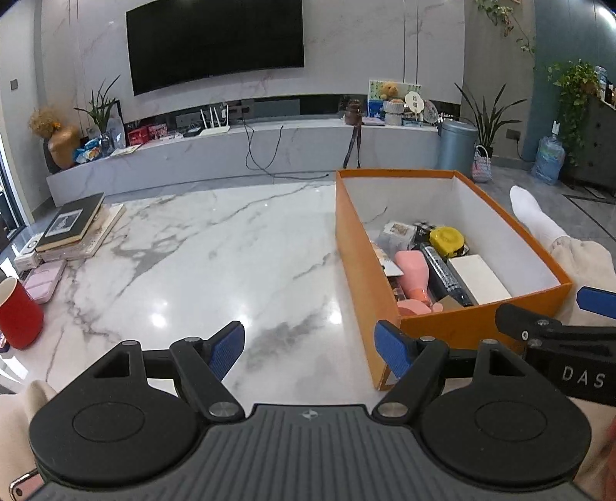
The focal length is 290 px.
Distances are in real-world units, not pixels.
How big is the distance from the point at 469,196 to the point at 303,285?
29.7 cm

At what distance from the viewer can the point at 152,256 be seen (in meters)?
0.461

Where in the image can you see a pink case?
[44, 283]

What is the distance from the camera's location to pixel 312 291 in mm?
387

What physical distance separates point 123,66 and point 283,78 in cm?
121.1

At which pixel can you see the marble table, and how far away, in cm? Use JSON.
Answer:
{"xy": [199, 254], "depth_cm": 46.1}

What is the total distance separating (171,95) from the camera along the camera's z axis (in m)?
1.634

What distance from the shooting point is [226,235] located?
0.501 metres

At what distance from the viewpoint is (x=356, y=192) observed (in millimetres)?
445

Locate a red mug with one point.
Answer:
(17, 315)

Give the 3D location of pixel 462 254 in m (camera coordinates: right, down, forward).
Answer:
(0.237, -0.004, 0.401)

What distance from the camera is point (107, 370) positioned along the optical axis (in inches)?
2.74

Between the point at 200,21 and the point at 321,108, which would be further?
the point at 321,108

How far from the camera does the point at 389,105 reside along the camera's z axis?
1.664 m

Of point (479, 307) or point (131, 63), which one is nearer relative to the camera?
point (479, 307)

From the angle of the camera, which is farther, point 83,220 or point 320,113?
point 320,113

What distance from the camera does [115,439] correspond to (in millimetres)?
41

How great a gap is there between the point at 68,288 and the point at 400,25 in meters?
2.191

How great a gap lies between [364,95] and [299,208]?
1616 millimetres

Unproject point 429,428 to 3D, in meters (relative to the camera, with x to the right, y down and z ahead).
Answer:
(0.026, 0.037, 0.050)
